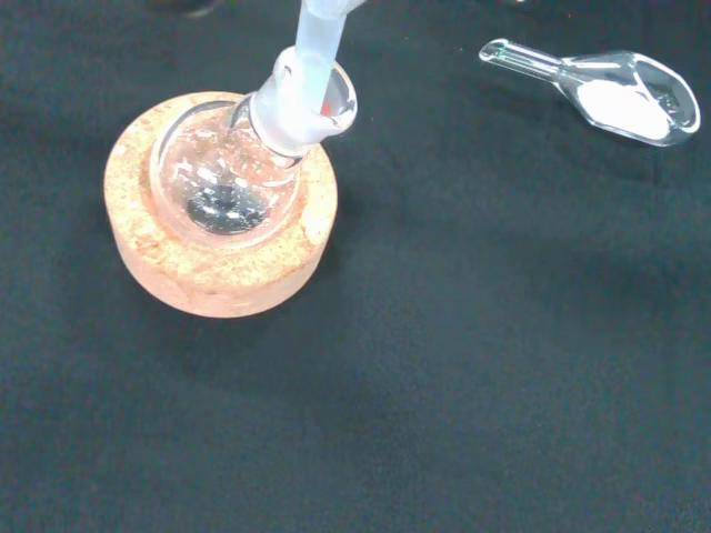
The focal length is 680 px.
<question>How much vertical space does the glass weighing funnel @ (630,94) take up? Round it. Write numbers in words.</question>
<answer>two centimetres</answer>
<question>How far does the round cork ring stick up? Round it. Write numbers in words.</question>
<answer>three centimetres</answer>
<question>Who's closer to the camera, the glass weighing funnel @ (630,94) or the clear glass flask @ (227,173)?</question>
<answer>the clear glass flask</answer>
